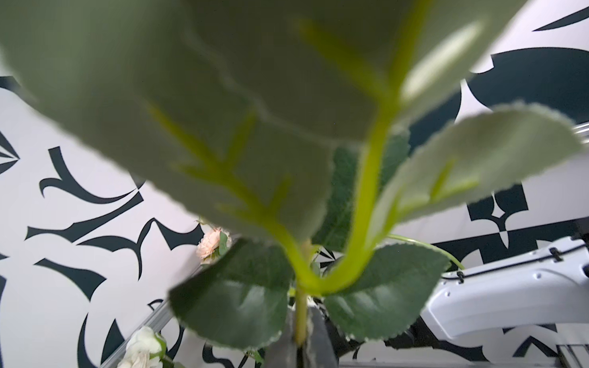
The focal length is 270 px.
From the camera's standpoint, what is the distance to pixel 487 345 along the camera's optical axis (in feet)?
2.20

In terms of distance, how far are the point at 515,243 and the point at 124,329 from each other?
813 mm

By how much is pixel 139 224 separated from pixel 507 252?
808 millimetres

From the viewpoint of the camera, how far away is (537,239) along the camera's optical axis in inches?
21.02

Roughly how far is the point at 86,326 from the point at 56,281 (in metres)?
0.10

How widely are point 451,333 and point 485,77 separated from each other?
0.40 m

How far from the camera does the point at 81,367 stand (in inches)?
18.97

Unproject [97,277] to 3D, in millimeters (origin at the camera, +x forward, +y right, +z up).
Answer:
(531, -388, -172)

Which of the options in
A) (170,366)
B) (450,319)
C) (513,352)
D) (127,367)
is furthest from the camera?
(513,352)

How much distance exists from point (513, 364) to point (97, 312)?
0.92m

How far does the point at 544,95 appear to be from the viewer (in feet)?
1.46

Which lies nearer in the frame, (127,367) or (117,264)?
(127,367)

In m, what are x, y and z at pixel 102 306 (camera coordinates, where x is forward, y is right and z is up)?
(0.528, -0.375, -0.222)

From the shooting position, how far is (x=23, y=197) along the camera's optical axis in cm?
46.1

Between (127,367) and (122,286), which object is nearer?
(127,367)

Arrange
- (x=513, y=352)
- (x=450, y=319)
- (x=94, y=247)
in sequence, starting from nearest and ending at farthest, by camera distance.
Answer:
1. (x=450, y=319)
2. (x=94, y=247)
3. (x=513, y=352)

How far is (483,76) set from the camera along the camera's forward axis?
0.47 metres

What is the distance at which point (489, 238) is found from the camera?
566mm

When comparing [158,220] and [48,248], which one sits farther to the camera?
[158,220]

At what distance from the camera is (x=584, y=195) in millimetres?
483

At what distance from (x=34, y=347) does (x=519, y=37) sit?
918 mm

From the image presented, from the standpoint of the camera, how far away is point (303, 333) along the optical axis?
8.2cm

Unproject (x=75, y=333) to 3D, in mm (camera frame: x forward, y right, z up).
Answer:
(485, -392, -249)
